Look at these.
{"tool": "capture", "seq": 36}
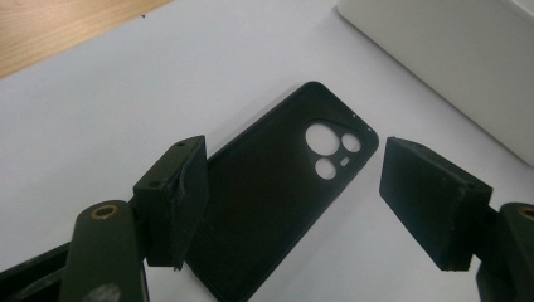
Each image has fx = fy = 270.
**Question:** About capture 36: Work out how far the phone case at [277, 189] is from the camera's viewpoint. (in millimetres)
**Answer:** 193 mm

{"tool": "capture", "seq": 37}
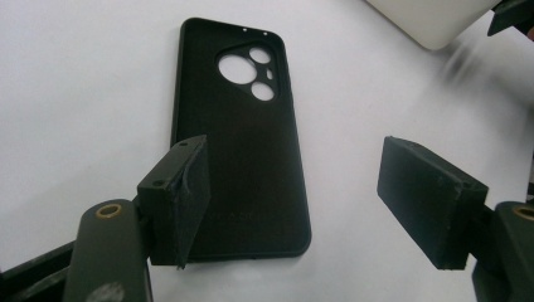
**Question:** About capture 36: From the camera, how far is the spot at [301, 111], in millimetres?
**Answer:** 225 mm

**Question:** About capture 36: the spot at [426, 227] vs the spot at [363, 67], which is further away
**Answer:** the spot at [363, 67]

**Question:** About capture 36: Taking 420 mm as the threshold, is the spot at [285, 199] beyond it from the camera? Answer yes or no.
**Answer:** no

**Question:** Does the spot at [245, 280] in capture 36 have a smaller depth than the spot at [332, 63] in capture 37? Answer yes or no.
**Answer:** yes

